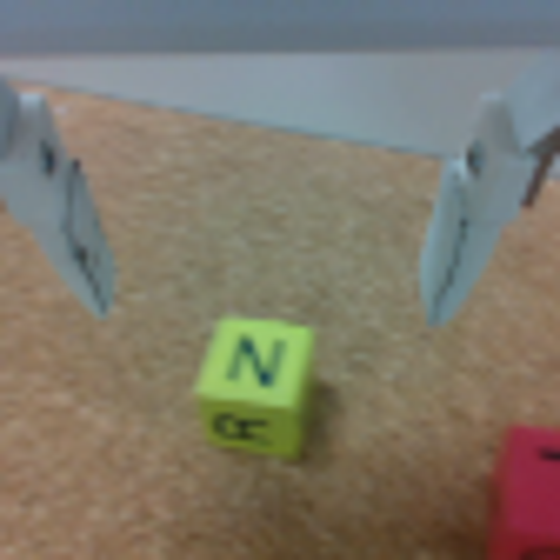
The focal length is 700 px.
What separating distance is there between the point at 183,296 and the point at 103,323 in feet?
0.118

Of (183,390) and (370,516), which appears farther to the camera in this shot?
(183,390)

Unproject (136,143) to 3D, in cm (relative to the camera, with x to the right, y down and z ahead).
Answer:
(-8.3, -7.6, 38.8)

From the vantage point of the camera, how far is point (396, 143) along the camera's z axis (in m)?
0.374

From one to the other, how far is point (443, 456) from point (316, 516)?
5.1 centimetres

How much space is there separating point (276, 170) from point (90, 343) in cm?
13.5

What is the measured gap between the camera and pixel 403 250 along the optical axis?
1.064 ft

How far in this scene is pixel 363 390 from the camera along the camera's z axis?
275 mm

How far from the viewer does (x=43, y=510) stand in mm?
247

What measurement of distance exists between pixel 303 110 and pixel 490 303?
0.529 ft

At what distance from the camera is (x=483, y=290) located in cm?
30.7

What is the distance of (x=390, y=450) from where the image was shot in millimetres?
257

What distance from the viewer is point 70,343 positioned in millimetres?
297

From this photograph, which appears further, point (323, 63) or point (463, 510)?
point (323, 63)

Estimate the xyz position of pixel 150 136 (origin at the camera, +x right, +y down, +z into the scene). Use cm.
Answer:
(-7.6, -8.1, 39.2)

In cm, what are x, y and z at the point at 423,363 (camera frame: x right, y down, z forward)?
(5.5, 3.3, 28.2)

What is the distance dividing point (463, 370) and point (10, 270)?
208mm

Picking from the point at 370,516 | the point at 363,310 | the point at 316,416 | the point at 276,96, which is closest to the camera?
the point at 370,516

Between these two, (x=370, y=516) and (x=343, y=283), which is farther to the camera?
(x=343, y=283)

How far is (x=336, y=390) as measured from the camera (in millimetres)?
276

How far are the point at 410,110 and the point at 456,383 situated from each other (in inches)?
6.95

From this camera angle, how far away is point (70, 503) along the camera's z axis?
0.248 metres

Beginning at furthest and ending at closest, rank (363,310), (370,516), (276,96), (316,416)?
1. (276,96)
2. (363,310)
3. (316,416)
4. (370,516)
